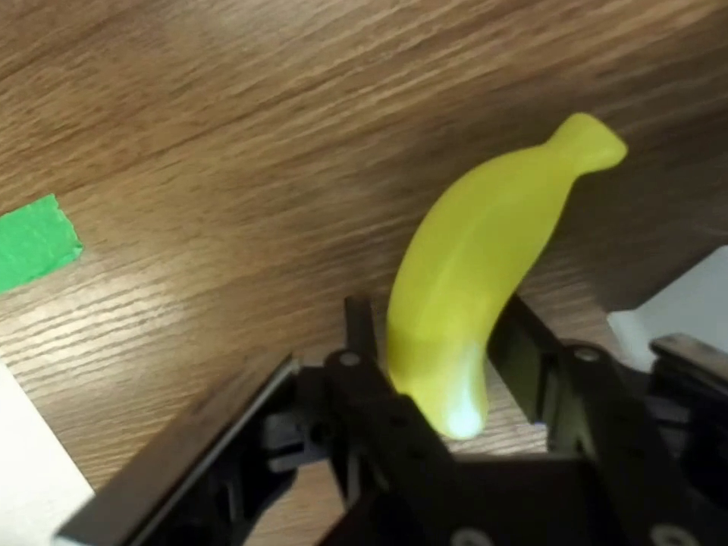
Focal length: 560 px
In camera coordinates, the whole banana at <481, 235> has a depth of 0.142 m.
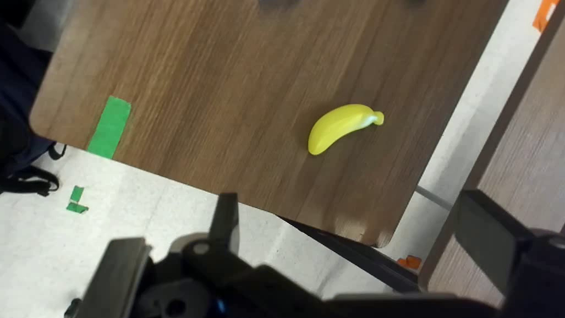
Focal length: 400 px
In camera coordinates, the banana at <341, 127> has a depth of 0.475 m.
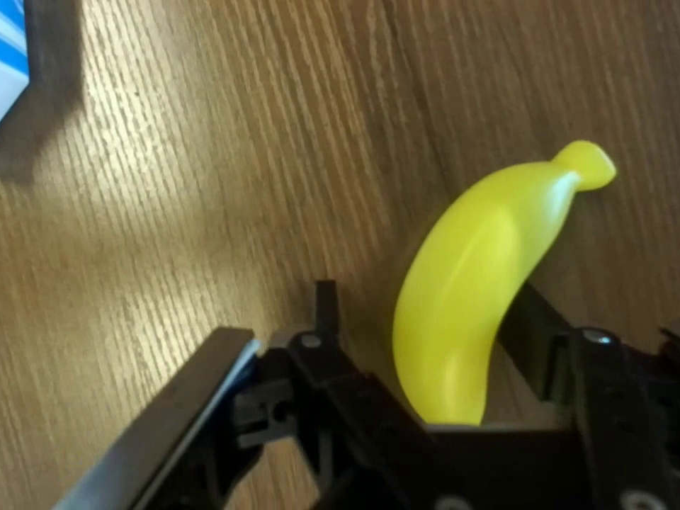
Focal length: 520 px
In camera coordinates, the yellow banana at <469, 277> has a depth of 0.150 m.
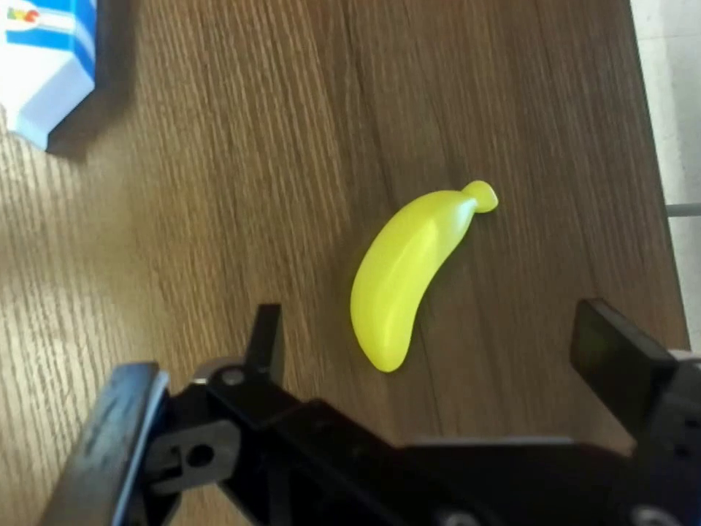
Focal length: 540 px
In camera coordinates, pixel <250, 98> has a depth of 0.255 m.
